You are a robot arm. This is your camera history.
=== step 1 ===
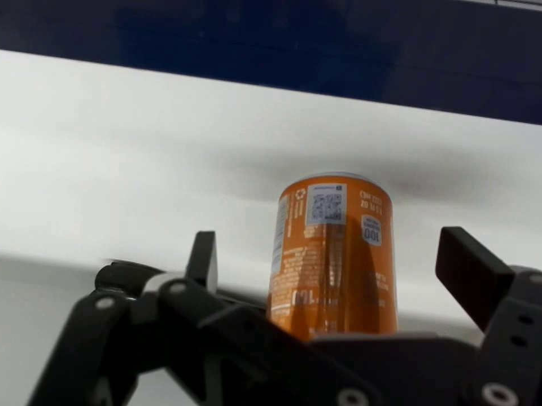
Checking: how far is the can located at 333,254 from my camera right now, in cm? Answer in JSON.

{"value_cm": 18}

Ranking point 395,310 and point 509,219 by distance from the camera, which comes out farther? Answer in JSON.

{"value": "point 509,219"}

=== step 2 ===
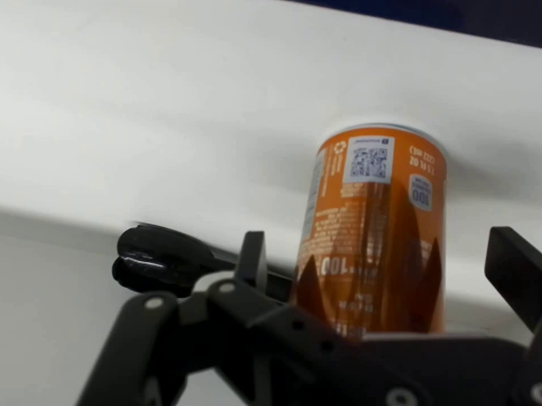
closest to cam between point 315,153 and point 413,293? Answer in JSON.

{"value": "point 413,293"}

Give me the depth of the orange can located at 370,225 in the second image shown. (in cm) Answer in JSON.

{"value_cm": 14}

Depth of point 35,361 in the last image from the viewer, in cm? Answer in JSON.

{"value_cm": 36}

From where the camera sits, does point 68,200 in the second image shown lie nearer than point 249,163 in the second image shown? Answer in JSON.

{"value": false}

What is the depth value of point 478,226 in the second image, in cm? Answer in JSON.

{"value_cm": 22}

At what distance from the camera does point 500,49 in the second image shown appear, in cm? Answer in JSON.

{"value_cm": 12}

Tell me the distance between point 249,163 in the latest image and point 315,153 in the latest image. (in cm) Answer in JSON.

{"value_cm": 4}

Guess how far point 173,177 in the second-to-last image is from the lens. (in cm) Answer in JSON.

{"value_cm": 22}

